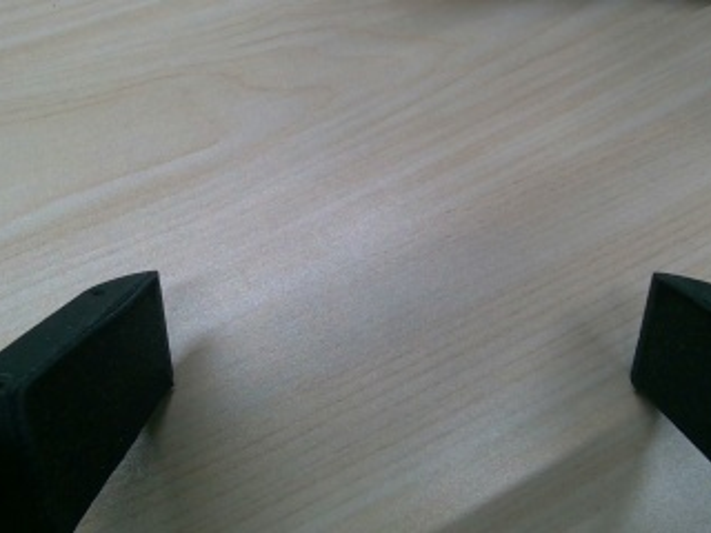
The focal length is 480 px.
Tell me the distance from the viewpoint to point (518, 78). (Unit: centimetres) 14.6 cm.
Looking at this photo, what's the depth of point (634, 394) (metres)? 0.103 m.
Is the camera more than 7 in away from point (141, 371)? Nope.
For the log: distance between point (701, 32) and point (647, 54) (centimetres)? 2.3 cm.
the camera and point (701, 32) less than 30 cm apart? Yep.
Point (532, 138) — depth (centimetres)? 13.6 cm.
